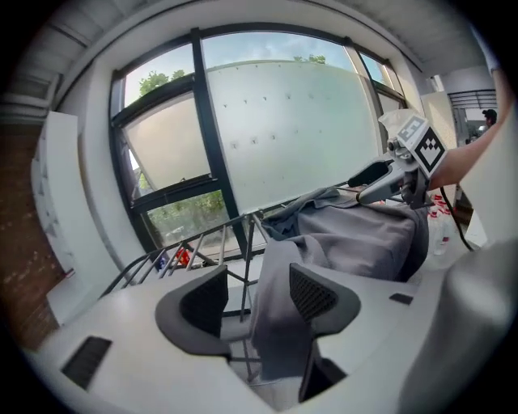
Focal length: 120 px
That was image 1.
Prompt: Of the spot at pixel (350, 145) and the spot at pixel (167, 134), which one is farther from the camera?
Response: The spot at pixel (350, 145)

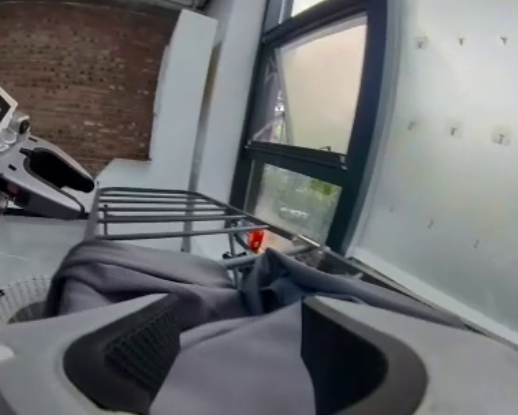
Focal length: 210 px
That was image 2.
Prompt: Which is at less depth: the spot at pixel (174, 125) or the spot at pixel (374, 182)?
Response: The spot at pixel (374, 182)

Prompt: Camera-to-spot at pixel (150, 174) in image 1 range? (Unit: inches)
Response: 36.5 in

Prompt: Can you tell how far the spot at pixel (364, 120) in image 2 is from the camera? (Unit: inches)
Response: 26.3 in

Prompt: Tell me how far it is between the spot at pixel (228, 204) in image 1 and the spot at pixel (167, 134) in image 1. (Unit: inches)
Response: 30.7 in

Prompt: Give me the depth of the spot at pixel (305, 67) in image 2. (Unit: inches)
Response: 42.7 in

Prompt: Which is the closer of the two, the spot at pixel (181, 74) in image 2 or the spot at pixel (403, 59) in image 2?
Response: The spot at pixel (403, 59) in image 2

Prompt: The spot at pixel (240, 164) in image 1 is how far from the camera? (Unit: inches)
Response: 33.8 in

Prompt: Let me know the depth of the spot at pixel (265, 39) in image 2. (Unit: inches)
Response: 45.8 in

